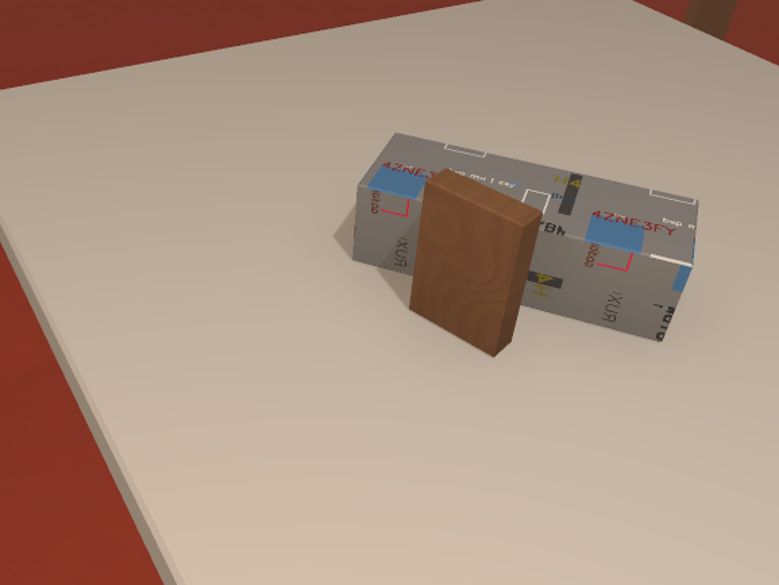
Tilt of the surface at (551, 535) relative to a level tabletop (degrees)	0
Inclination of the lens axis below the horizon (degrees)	39
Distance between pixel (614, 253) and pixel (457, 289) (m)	0.065
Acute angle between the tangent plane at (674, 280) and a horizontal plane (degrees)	90
